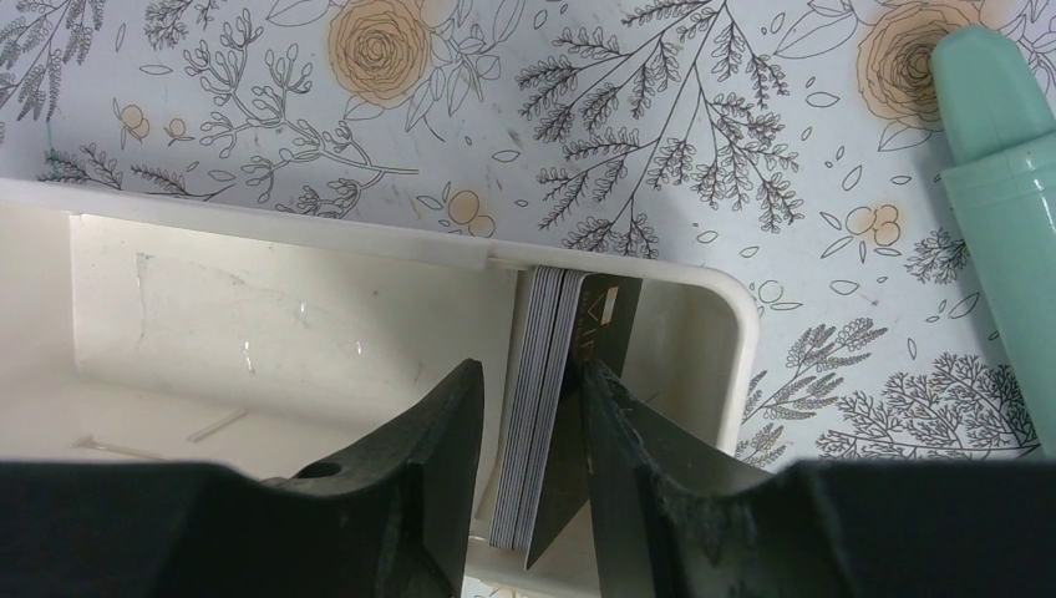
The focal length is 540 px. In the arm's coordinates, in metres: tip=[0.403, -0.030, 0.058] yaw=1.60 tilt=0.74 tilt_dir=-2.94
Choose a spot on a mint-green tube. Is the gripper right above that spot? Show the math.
Mint-green tube: pixel (999, 121)
Going straight down, the gripper lands at: (530, 371)
Offset right in the image ≈ 0.128 m
Offset up in the image ≈ 0.067 m
Image right, in the arm's axes = (cos(yaw), sin(yaw)) = (cos(1.60), sin(1.60)) = (-0.029, 1.000)
Image up, in the arm's axes = (-sin(yaw), cos(yaw)) = (-1.000, -0.029)
Move = offset right × image right + offset up × image up = 0.128 × (-0.029, 1.000) + 0.067 × (-1.000, -0.029) = (-0.071, 0.126) m
Target = tip + move = (0.403, -0.030) + (-0.071, 0.126) = (0.332, 0.096) m
Distance to move = √((-0.071)² + 0.126²) = 0.145 m
Lined up (within 0.02 m)? 0.145 ≥ 0.02, so no
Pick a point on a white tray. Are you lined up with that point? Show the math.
White tray: pixel (199, 314)
Going straight down, the gripper lands at: (530, 371)
Offset right in the image ≈ -0.145 m
Offset up in the image ≈ 0.006 m
Image right, in the arm's axes = (cos(yaw), sin(yaw)) = (cos(1.60), sin(1.60)) = (-0.029, 1.000)
Image up, in the arm's axes = (-sin(yaw), cos(yaw)) = (-1.000, -0.029)
Move = offset right × image right + offset up × image up = -0.145 × (-0.029, 1.000) + 0.006 × (-1.000, -0.029) = (-0.002, -0.145) m
Target = tip + move = (0.403, -0.030) + (-0.002, -0.145) = (0.401, -0.175) m
Distance to move = √((-0.002)² + (-0.145)²) = 0.145 m
Lined up (within 0.02 m)? 0.145 ≥ 0.02, so no
